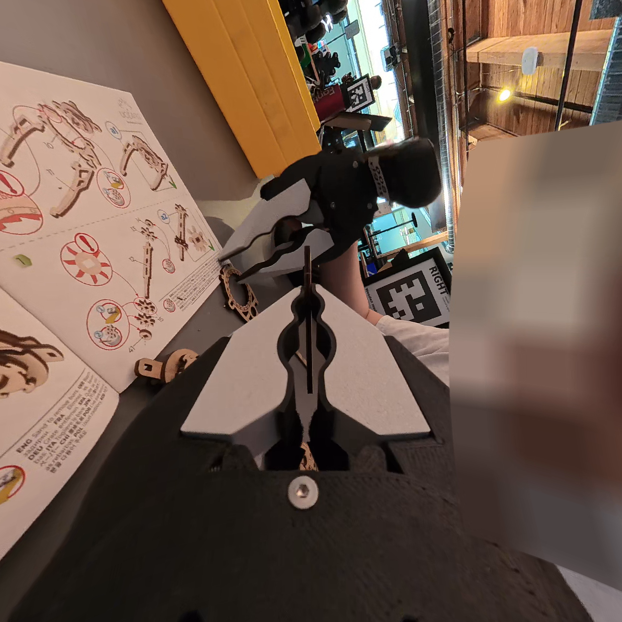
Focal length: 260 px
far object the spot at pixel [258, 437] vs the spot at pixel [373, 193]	the spot at pixel [373, 193]
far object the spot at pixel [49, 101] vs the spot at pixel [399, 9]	the spot at pixel [399, 9]
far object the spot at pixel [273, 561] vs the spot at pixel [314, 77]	the spot at pixel [314, 77]
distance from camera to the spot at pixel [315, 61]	310.7 centimeters
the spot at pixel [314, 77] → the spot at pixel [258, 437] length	379.7 centimeters
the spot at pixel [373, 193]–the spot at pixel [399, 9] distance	677.2 centimeters
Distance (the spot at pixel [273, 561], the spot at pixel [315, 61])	430.1 centimeters
